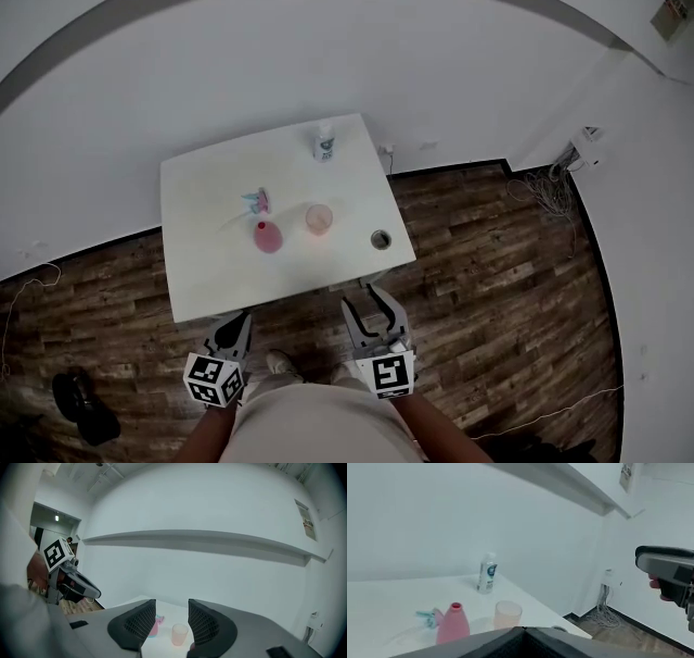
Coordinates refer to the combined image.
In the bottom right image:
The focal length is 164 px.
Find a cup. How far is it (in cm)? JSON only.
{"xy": [508, 615], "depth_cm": 43.5}
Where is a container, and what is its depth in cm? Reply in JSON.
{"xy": [453, 623], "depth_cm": 31.9}
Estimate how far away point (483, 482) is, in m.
0.774
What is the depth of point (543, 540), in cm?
121.1
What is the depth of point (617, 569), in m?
2.373
